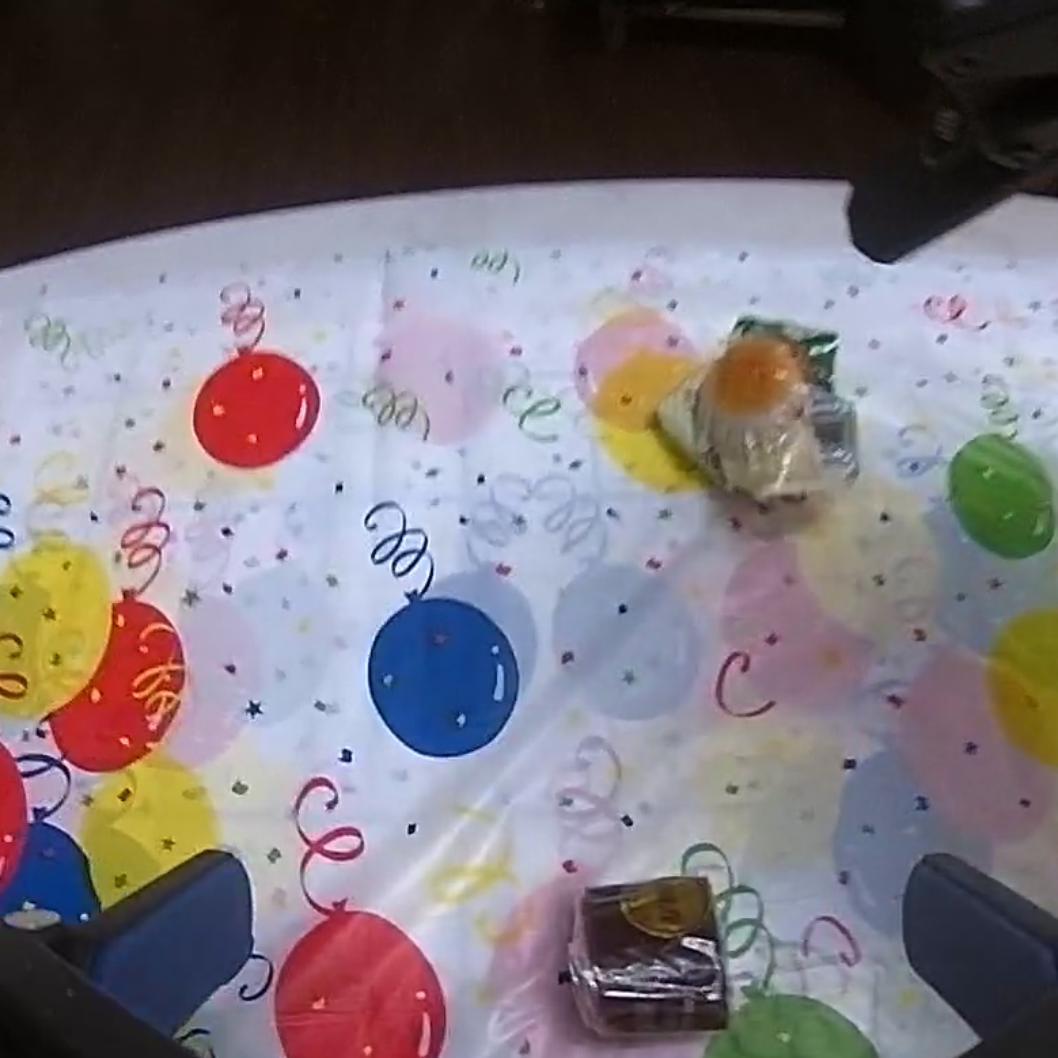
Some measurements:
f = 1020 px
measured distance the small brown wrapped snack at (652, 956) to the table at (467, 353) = 197 mm.
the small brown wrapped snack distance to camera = 203 mm.
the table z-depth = 313 mm.
